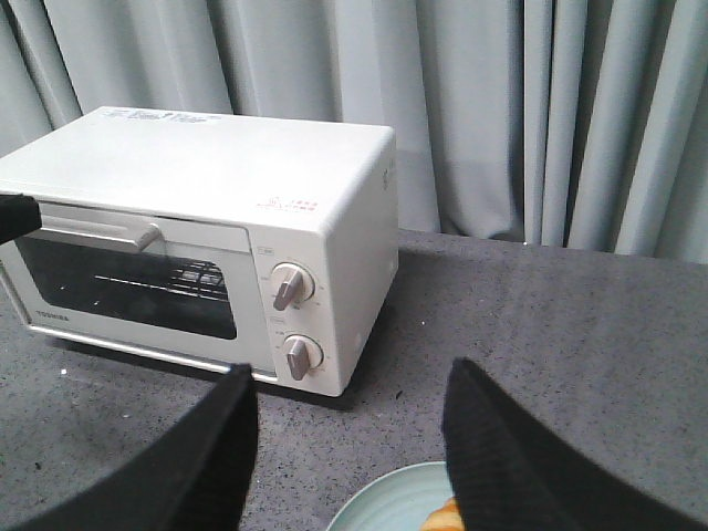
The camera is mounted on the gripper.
The depth of the spot at (481, 164) minus the depth of the spot at (289, 173) comes out to 0.24 metres.
From the lens, the spot at (647, 309) is about 0.59 metres away.
Judging by eye, the spot at (272, 18) is 0.67 metres from the camera.
The spot at (612, 419) and the spot at (61, 386) are 0.53 metres apart.
Between the spot at (612, 419) and the spot at (61, 386), the lens is nearest to the spot at (612, 419).
The camera sees the spot at (122, 416) at a depth of 0.51 metres.
A string stretched from the spot at (647, 309) to the spot at (272, 18) would measure 0.55 metres.
